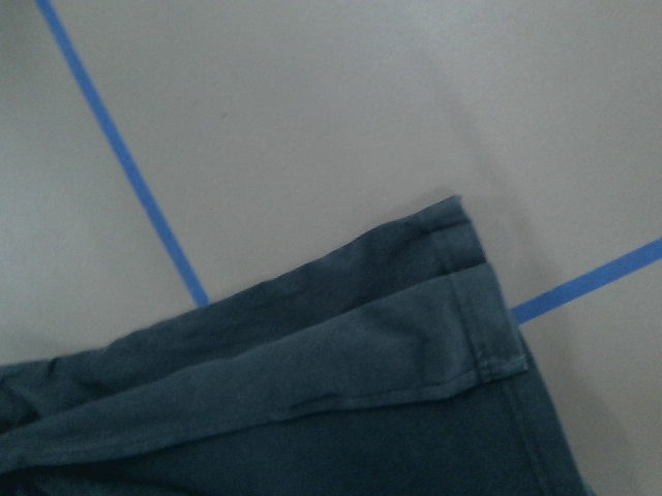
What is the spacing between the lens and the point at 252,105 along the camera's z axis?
0.948ft

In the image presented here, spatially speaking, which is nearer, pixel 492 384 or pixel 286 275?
pixel 492 384

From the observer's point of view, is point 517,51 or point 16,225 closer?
point 517,51

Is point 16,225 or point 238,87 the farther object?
point 16,225

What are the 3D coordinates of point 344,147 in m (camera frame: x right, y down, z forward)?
(0.007, -0.058, 0.277)

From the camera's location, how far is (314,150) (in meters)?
0.281

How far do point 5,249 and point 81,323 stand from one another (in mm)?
79

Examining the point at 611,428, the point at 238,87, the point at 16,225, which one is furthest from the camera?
the point at 16,225

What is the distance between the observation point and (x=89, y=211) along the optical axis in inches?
12.53

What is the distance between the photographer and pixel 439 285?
254mm

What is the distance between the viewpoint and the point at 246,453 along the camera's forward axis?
0.951 feet

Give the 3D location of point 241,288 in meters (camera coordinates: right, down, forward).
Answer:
(-0.056, 0.026, 0.295)

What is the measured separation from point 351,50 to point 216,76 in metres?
0.085

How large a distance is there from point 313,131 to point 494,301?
13.9cm

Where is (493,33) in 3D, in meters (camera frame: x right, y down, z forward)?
(0.087, -0.115, 0.257)

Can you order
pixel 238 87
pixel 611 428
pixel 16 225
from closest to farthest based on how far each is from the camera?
1. pixel 611 428
2. pixel 238 87
3. pixel 16 225

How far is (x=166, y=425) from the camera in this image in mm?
294

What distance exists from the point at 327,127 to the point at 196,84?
0.090m

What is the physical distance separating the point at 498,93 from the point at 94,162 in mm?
254

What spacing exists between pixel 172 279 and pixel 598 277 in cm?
24.8

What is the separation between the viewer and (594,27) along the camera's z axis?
246mm

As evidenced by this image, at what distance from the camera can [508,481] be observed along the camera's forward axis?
0.255 m

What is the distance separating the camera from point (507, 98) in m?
0.256
